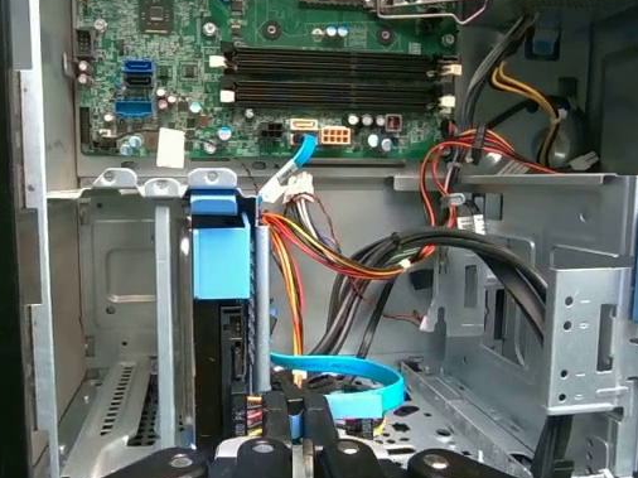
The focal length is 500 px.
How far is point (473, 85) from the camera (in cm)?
33.1
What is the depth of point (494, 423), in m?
0.281
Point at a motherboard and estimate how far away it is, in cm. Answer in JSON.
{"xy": [235, 34], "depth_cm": 31.5}
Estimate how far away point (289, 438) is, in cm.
13.2
